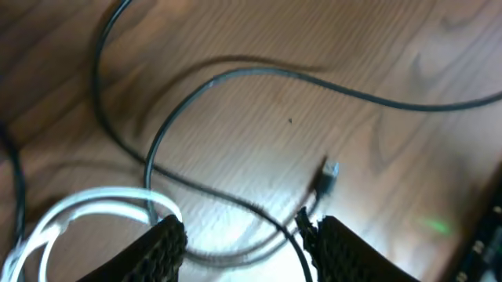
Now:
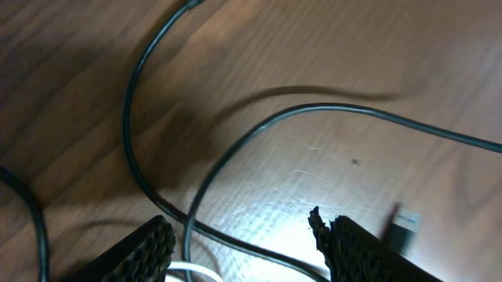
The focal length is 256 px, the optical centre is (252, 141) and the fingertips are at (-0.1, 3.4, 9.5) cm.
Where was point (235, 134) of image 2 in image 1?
[190, 92]
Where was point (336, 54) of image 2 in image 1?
[277, 30]
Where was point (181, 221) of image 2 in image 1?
[143, 165]
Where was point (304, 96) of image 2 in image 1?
[249, 64]
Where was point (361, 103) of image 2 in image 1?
[297, 71]
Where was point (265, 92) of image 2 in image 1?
[216, 59]
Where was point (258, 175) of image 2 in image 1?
[209, 128]
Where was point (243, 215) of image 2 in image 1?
[197, 162]
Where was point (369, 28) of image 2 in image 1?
[304, 10]
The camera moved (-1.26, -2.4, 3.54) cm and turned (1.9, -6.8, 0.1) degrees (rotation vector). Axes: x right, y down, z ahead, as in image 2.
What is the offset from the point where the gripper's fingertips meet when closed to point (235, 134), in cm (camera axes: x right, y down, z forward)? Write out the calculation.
In image 1: (190, 92)
Lens distortion: small
Without the rotation = (190, 92) rotated by (-1.9, 6.8, -0.1) degrees = (222, 102)
Shift in y = 102 - 134 = -32 px
Pixels from centre = 102 - 141 = -39 px
Depth = (focal length * move down - pixels from centre * move ahead) / shift = (256 * (-2.4) - (-39) * 3.54) / (-32) = (-614.4 - (-138.06)) / (-32) = -476.34 / (-32) = 14.9 cm
Right of the camera = (x - centre x) * depth / focal length = (235 - 252) * 14.9 / 256 = -1.0 cm
Down from the camera = (y - centre y) * depth / focal length = (134 - 141) * 14.9 / 256 = -0.4 cm
From the fingertips = (right, down, depth) - fingertips = (-1.0, -0.4, 14.9) - (-0.1, 3.4, 9.5) = (-0.9, -3.8, 5.4) cm
Is that point where the fingertips would close? no
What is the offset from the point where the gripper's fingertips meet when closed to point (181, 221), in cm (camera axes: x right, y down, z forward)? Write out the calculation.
In image 1: (143, 165)
Lens distortion: small
Without the rotation = (143, 165) rotated by (-1.9, 6.8, -0.1) degrees = (177, 173)
Shift in y = 173 - 221 = -48 px
Pixels from centre = 173 - 141 = 32 px
Depth = (focal length * move down - pixels from centre * move ahead) / shift = (256 * (-2.4) - 32 * 3.54) / (-48) = (-614.4 - 113.28) / (-48) = -727.68 / (-48) = 15.2 cm
Right of the camera = (x - centre x) * depth / focal length = (181 - 252) * 15.2 / 256 = -4.2 cm
Down from the camera = (y - centre y) * depth / focal length = (221 - 141) * 15.2 / 256 = 4.8 cm
From the fingertips = (right, down, depth) - fingertips = (-4.2, 4.8, 15.2) - (-0.1, 3.4, 9.5) = (-4.1, 1.4, 5.7) cm
Is that point where the fingertips would close? no
